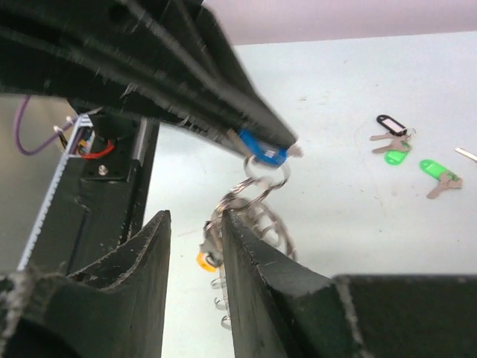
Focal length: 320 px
**Question:** Looking down the gripper's axis, how far ahead of the tips is the black tag at column 397, row 130?
**Answer:** 27.4 centimeters forward.

**Question:** What's the lateral misalignment of the black tag at column 397, row 130 relative to the jaws?
**Answer:** I'd say 29.6 centimeters right.

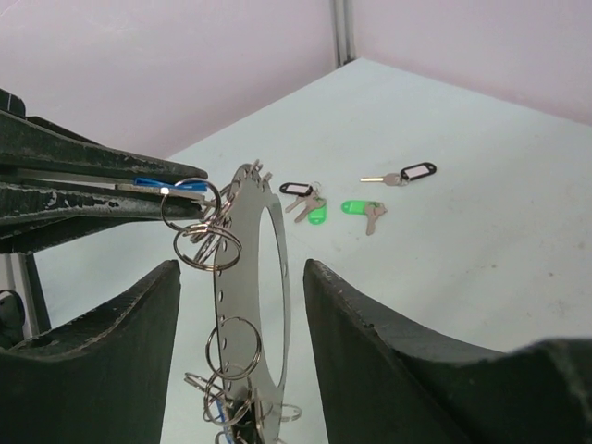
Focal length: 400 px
**Question:** Looking down the gripper's axis, how far ahead of the tips is the green-tagged key at column 316, row 216?
**Answer:** 24.5 centimeters forward.

**Question:** What's the lateral misalignment of the green-tagged key at column 316, row 216 relative to the jaws?
**Answer:** I'd say 9.4 centimeters right.

